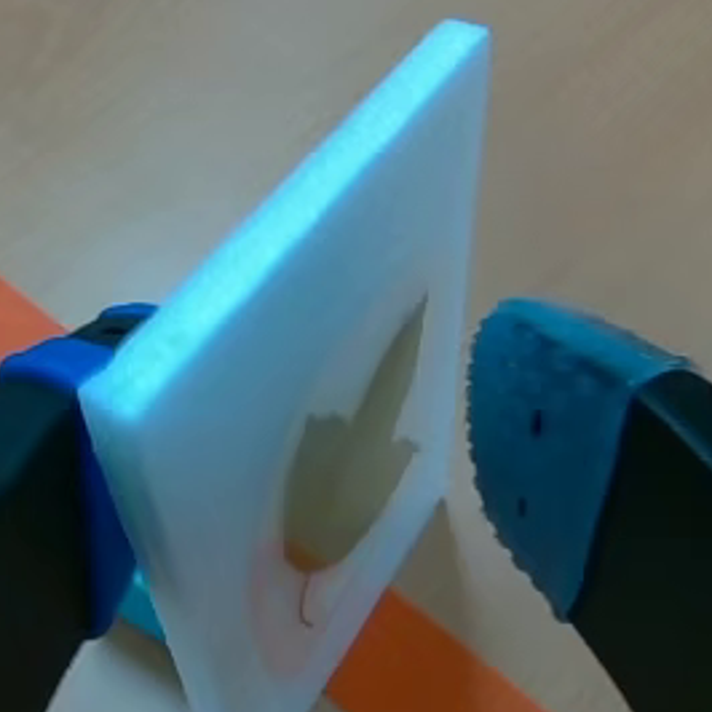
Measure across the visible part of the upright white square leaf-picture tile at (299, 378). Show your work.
True size ≈ 7.5 cm
Endpoints: (157, 607), (488, 76)
Size in the image = √((488 - 157)² + (607 - 76)²) = 626 px
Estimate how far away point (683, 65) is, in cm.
25.0
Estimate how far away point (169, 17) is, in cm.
27.1
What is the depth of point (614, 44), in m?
0.256
